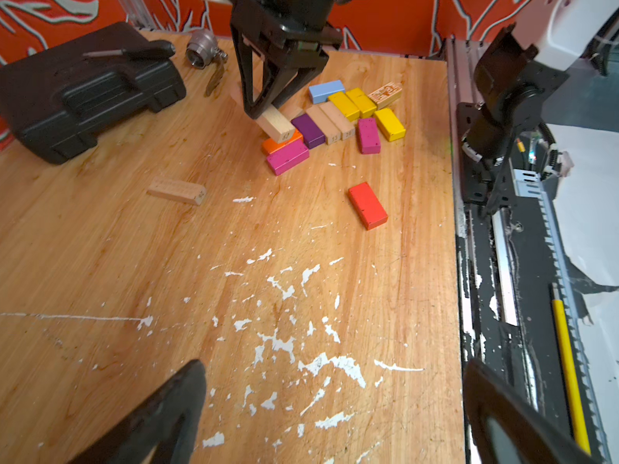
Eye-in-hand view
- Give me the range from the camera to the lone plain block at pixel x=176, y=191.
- Around 38.3 cm.
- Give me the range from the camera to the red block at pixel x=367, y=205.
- Around 34.4 cm.
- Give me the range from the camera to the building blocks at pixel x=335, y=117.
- Around 42.6 cm.
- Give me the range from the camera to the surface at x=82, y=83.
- Around 42.4 cm.
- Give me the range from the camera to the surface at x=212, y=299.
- Around 32.0 cm.
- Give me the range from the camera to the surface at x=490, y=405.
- Around 7.6 cm.
